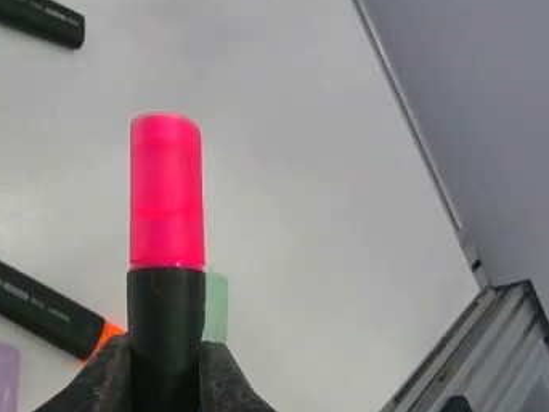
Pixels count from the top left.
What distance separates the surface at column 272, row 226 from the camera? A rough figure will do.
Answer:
47 centimeters
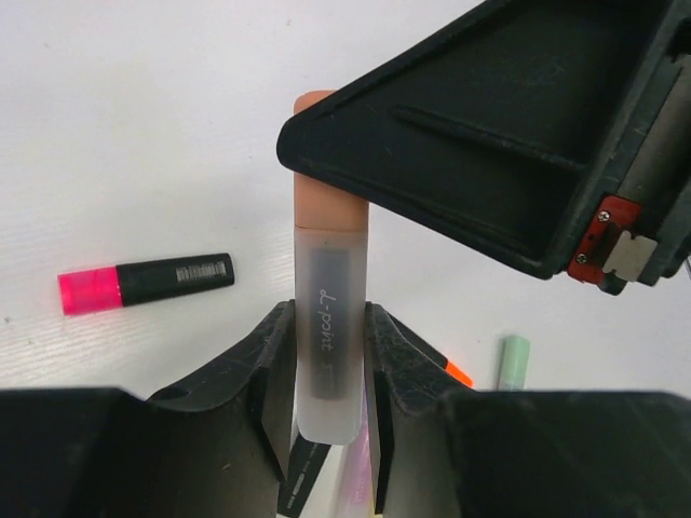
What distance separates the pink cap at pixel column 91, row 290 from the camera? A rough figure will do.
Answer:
25 centimeters
